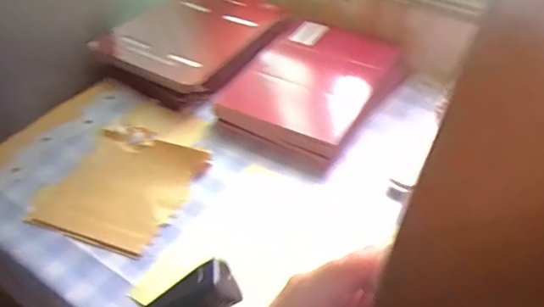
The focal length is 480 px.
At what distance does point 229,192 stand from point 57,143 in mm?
237

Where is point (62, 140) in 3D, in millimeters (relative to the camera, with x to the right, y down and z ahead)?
(-273, -17, 623)

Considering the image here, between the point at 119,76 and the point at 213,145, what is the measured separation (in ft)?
0.614

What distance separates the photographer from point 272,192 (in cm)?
57.5

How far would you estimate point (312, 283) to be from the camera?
0.865ft

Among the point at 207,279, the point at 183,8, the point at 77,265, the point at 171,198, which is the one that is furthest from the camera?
the point at 183,8

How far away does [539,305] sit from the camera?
25.8cm

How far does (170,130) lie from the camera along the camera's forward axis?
24.81 inches

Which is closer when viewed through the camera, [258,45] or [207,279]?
[207,279]

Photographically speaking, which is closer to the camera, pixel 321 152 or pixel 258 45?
pixel 321 152

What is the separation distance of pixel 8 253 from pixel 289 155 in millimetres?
324

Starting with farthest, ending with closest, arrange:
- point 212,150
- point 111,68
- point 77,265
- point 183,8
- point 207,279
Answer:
point 183,8
point 111,68
point 212,150
point 77,265
point 207,279

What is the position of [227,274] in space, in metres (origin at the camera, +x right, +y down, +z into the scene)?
(-0.030, 0.080, 0.318)

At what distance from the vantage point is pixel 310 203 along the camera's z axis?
0.572 m

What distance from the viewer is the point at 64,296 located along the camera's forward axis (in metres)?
0.457

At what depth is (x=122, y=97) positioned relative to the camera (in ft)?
2.194

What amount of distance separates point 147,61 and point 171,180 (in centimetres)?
21.0

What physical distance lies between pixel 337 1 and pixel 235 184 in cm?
37.9

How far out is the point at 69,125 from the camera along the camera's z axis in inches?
25.02

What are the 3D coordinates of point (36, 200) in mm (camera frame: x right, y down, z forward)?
(-270, 54, 547)

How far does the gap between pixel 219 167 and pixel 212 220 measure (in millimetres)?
75

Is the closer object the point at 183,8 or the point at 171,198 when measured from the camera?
the point at 171,198

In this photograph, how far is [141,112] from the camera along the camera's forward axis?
0.654 metres
